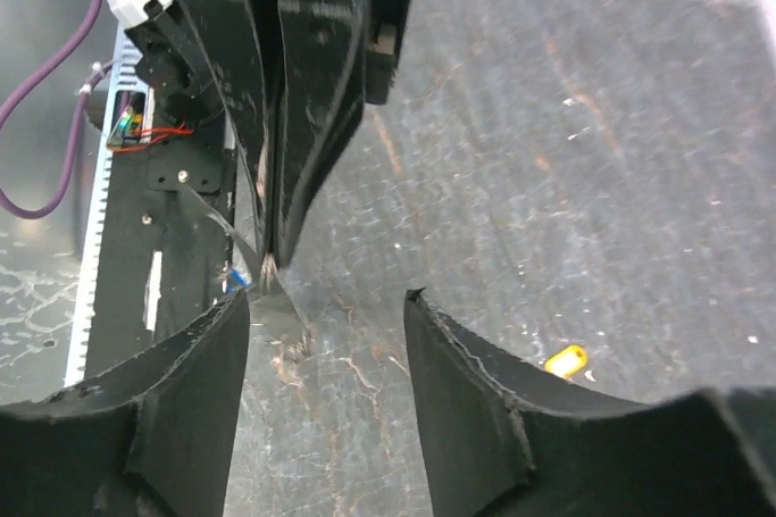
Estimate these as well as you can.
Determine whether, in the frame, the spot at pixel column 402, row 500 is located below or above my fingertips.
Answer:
Below.
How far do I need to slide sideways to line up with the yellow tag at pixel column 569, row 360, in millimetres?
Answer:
234 millimetres to the right.
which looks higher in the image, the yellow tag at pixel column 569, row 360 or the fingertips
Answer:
The fingertips.
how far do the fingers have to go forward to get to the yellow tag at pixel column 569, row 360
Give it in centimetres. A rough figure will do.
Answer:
13 centimetres.
